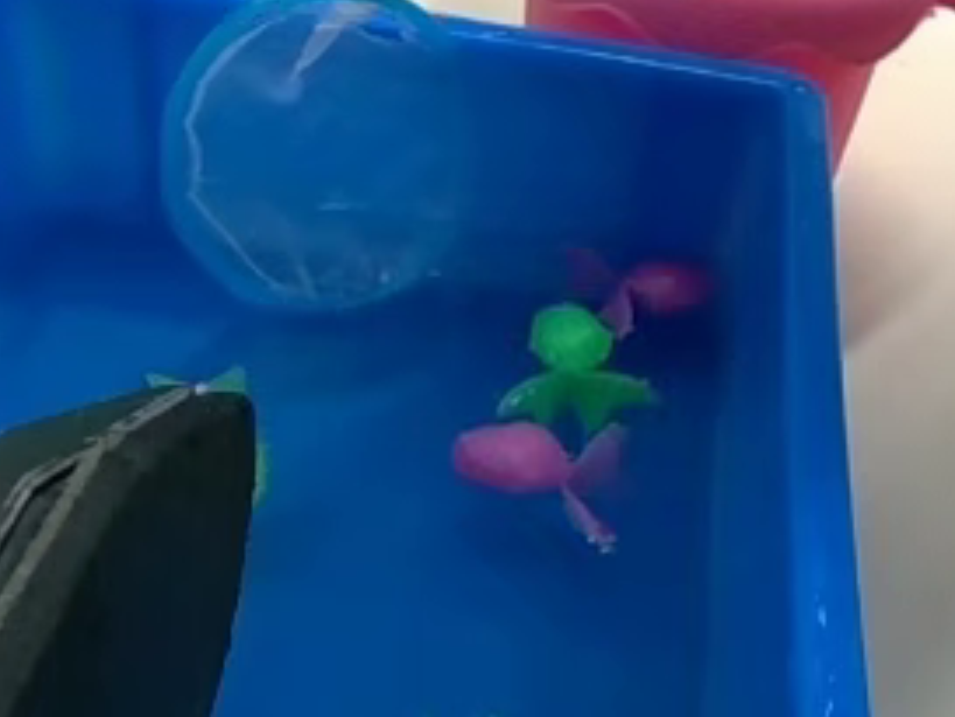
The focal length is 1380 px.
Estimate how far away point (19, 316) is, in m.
0.31
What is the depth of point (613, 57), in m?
0.32
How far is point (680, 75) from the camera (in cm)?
32.5
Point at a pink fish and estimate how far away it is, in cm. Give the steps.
Position in the image: (519, 456)
Edges: (461, 474), (600, 488)
Size in the image = sqrt((600 - 461)**2 + (488 - 474)**2) = 140 px
Actual size ~ 3.0 cm
Depth = focal length * actual size / size in the image = 1380 * 3.0 / 140 = 29.6 cm
